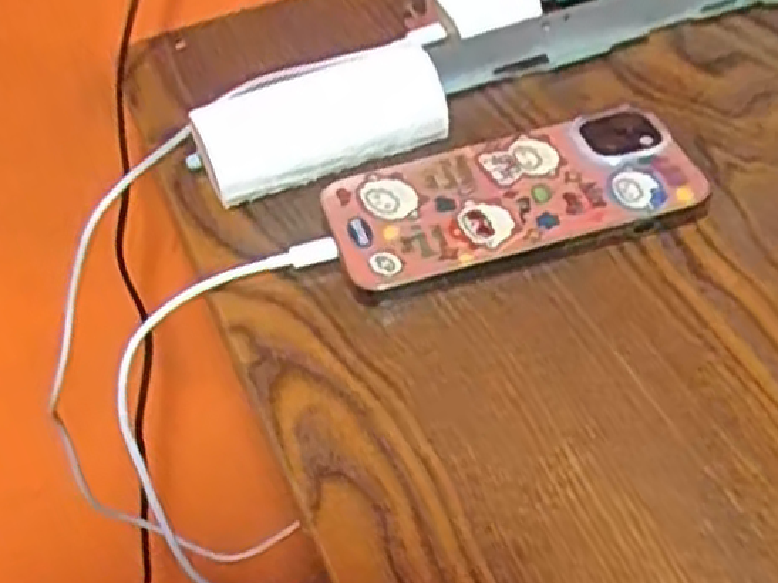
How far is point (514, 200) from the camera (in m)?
0.39
